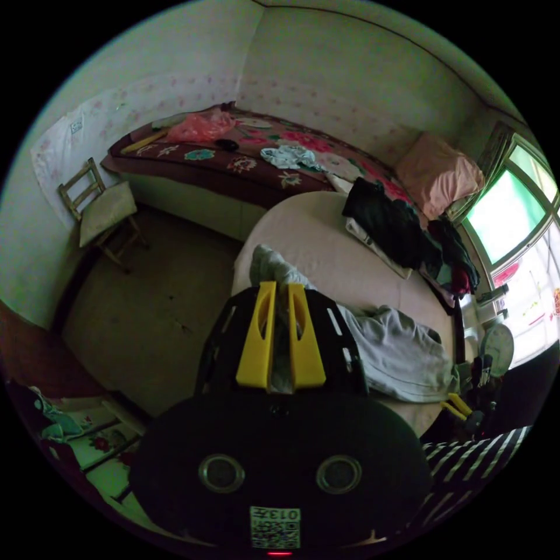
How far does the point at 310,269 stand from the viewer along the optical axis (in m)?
0.418

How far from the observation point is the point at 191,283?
1036mm

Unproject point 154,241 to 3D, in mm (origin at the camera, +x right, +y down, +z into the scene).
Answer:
(-1054, -363, 1069)

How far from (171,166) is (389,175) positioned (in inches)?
83.47

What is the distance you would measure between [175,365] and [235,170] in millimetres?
1133

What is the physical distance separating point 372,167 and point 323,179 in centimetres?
112.6

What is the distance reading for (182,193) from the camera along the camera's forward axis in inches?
31.45

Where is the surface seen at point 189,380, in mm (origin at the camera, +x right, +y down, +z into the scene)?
(-566, 572, 804)

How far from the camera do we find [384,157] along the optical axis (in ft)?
5.062

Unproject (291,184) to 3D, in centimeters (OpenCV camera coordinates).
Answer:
(4.0, -46.0, 66.6)

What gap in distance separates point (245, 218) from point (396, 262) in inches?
30.44

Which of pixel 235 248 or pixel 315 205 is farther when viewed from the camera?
pixel 235 248

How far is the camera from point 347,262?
46.7 centimetres

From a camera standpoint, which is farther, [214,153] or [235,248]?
[235,248]

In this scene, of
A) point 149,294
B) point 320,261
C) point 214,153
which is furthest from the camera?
point 149,294

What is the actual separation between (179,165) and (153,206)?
62.7 cm

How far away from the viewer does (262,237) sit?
1.389 ft

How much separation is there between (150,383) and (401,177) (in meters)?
3.045

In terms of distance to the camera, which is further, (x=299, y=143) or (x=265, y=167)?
(x=299, y=143)

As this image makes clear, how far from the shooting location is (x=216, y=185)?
69.7 centimetres

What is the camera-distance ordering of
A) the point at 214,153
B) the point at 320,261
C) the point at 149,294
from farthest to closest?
the point at 149,294, the point at 214,153, the point at 320,261

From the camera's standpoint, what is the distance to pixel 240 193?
714 millimetres

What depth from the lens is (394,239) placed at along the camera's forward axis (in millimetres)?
496
